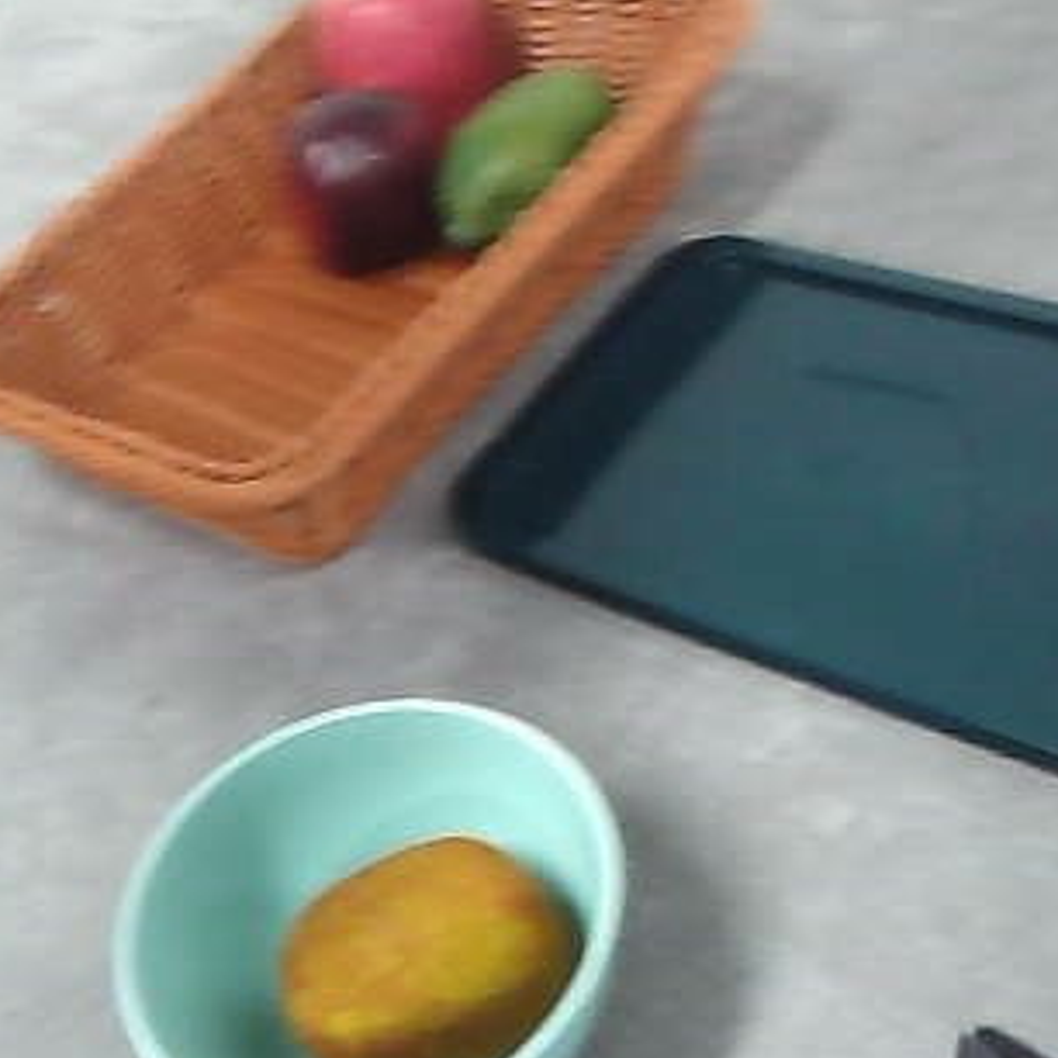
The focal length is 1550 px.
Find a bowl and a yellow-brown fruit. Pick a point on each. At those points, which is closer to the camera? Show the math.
Bowl: at (250, 924), depth ≈ 40.3 cm
Yellow-brown fruit: at (427, 966), depth ≈ 36.0 cm
Comparison: 36.0 < 40.3
Answer: yellow-brown fruit
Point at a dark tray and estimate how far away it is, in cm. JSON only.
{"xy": [973, 506], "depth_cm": 45.6}
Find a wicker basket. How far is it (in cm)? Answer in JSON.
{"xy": [250, 337], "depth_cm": 59.8}
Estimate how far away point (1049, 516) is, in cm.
44.7
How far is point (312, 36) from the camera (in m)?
0.62
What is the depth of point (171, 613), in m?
0.53
